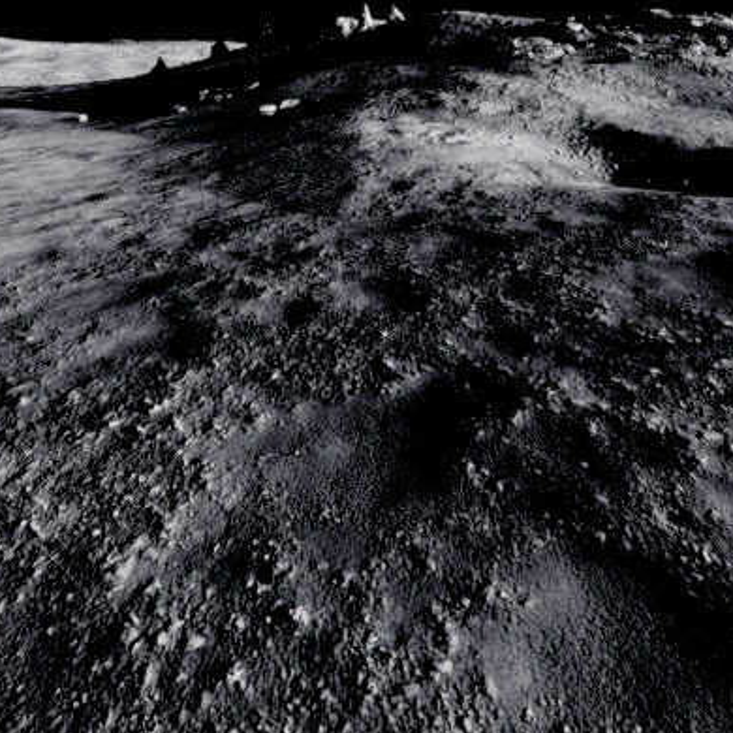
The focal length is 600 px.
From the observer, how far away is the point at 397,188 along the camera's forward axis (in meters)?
10.9

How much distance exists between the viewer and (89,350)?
195 inches

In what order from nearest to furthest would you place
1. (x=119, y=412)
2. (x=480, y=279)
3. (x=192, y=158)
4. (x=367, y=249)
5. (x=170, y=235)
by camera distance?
(x=119, y=412)
(x=480, y=279)
(x=367, y=249)
(x=170, y=235)
(x=192, y=158)

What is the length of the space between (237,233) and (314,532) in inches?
259

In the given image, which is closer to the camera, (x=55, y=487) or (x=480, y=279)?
(x=55, y=487)

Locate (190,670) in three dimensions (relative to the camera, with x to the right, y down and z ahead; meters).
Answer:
(-0.67, 1.14, 2.26)

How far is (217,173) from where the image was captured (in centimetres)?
1361

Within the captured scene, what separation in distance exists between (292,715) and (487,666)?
72cm

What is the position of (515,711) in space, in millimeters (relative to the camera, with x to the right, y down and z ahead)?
(485, 1149, 2131)

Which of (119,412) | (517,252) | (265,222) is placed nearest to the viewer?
(119,412)

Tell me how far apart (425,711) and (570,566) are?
0.94 metres

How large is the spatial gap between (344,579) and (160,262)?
19.2 ft

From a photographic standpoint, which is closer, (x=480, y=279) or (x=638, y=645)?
(x=638, y=645)

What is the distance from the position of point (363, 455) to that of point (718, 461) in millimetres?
1842

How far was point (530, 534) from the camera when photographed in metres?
2.89

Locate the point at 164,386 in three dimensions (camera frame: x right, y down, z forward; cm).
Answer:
(-152, 14, 434)

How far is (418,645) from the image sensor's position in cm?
236

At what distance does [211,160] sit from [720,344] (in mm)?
13490

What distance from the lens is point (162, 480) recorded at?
332 centimetres

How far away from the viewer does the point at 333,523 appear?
2.99 metres

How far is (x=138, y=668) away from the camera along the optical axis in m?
2.26

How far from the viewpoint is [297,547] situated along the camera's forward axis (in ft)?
9.32

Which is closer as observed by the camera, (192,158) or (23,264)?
(23,264)
